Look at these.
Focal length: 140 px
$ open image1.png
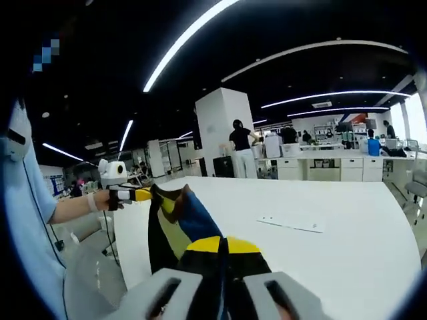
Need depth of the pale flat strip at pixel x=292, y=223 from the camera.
48 centimetres

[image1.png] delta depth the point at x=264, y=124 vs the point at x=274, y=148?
329 centimetres

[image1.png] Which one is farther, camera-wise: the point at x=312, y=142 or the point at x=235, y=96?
the point at x=312, y=142

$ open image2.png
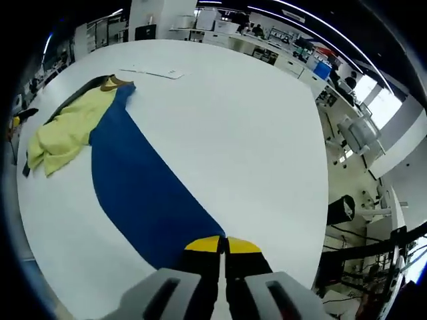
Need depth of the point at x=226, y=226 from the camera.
17 centimetres

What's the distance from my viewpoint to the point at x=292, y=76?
59 centimetres

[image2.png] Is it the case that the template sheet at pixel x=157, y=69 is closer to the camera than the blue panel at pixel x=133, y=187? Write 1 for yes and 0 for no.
0

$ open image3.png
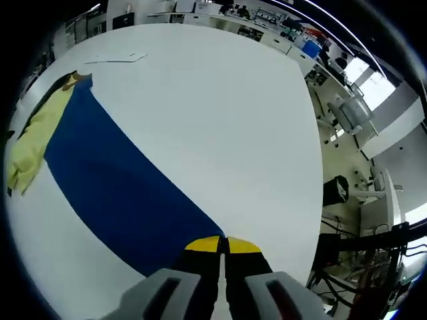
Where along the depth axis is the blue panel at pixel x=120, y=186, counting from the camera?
11 centimetres

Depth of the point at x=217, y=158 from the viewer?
16 centimetres

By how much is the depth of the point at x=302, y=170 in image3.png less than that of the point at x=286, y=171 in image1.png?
207 centimetres

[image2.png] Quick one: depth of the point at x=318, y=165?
26 centimetres

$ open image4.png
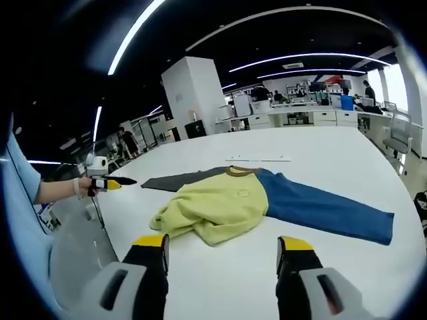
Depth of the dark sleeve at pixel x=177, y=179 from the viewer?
59 centimetres

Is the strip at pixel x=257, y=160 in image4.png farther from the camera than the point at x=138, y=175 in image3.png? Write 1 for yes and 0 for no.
1

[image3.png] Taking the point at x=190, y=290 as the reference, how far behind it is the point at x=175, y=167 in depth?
10 centimetres

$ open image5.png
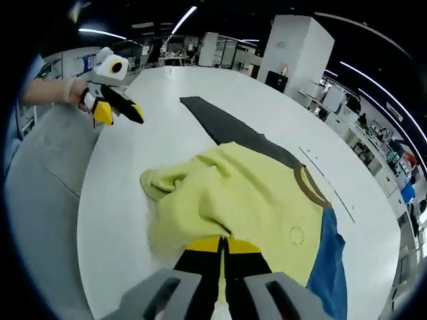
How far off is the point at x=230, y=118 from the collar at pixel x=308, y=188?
29 centimetres

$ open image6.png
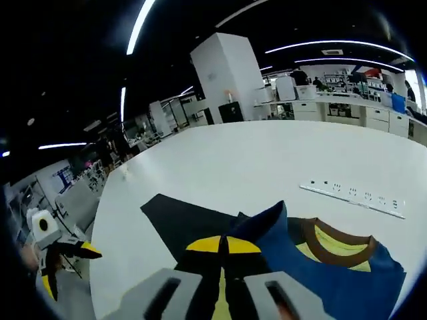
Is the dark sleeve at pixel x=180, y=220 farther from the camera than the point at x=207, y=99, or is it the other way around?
the point at x=207, y=99

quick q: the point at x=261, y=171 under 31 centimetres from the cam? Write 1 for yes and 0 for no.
0

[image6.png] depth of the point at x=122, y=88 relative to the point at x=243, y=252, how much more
268 centimetres

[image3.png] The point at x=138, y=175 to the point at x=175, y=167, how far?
4 centimetres

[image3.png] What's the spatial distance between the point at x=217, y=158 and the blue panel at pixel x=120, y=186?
11 centimetres

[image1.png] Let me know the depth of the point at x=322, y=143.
415 centimetres

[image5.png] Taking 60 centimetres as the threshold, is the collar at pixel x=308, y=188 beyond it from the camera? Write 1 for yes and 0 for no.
0

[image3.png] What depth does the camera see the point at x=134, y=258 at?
9 centimetres

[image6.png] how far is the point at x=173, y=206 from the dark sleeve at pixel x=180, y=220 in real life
6 centimetres

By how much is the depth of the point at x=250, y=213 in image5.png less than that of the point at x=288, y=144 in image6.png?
28 centimetres

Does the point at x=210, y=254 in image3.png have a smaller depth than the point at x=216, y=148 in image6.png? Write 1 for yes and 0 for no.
1

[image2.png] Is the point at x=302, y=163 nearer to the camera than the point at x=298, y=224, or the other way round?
the point at x=298, y=224

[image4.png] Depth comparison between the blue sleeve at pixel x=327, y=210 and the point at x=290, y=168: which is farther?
the point at x=290, y=168

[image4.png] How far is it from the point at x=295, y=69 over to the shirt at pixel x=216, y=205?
678 centimetres

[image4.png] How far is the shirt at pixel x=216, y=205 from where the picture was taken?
35 centimetres

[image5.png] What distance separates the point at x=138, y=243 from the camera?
15 centimetres

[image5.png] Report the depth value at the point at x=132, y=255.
13 centimetres

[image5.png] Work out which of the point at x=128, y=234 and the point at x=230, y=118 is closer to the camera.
the point at x=128, y=234

